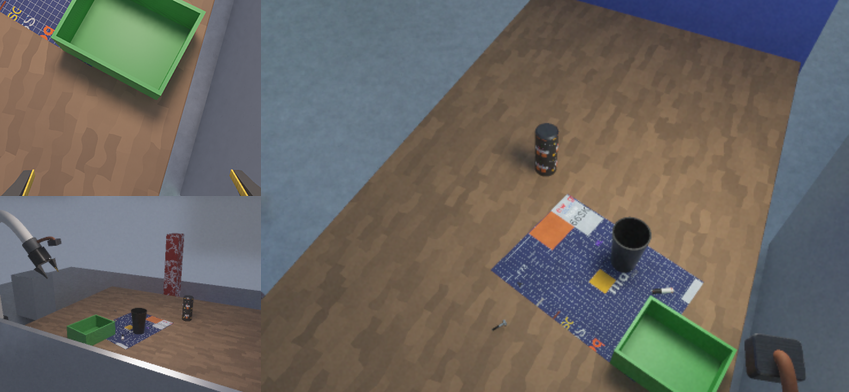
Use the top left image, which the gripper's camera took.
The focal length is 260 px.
[request] From this vantage point, how far off is the bin seen at column 130, row 38? (in inches) Number only.
[reply] 16.7
[request] From this vantage point, how far off is the spot at column 52, row 20? (in inches) Number only.
[reply] 17.0
[request] From this vantage point, how far off is the spot at column 197, row 65? (in inches) Number only.
[reply] 53.1
[request] From this vantage point, how far off is the spot at column 230, row 97? (in inches) Number only.
[reply] 38.8
[request] From this vantage point, how far off is the spot at column 31, row 134? (in inches) Number only.
[reply] 16.3
[request] From this vantage point, how far off is the spot at column 189, row 170? (in inches) Number only.
[reply] 48.8
[request] how far away is the spot at column 193, row 179 from the camera in this shot
(in inches) Number only.
[reply] 44.8
